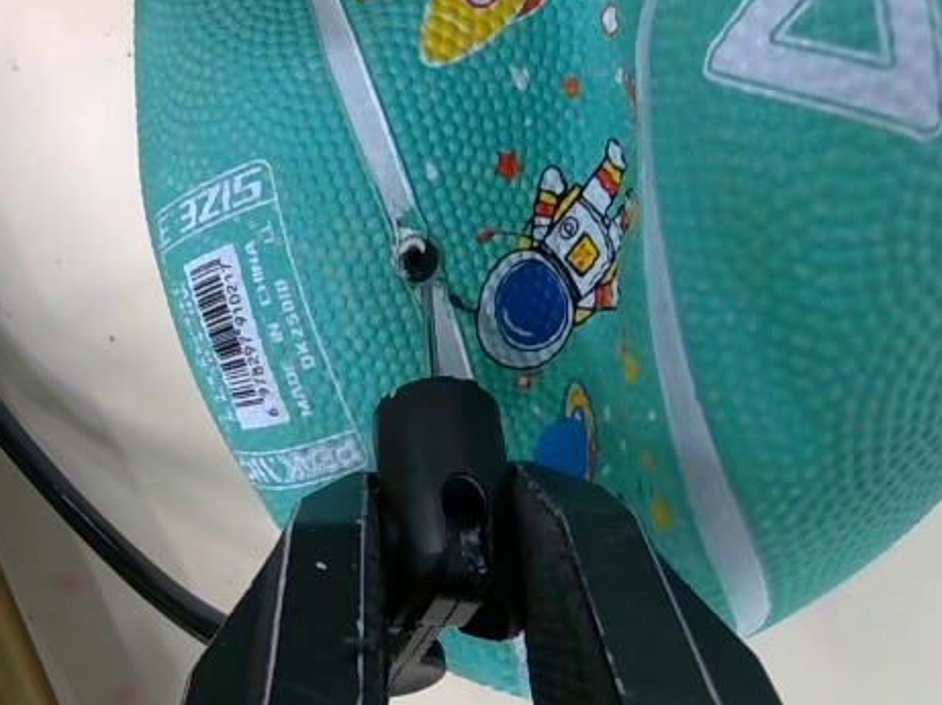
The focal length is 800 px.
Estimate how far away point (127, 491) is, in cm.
23.0
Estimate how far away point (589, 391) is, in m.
0.13
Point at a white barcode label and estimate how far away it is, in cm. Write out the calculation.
Location: (215, 280)
Endpoints: (207, 253), (263, 428)
Size in pixels = sqrt((263 - 207)^2 + (428 - 253)^2) = 184 px
Actual size ≈ 3.1 cm
Distance from the camera = focal length * actual size / size in pixels = 800 * 3.1 / 184 = 13.5 cm
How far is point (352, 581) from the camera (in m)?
0.07
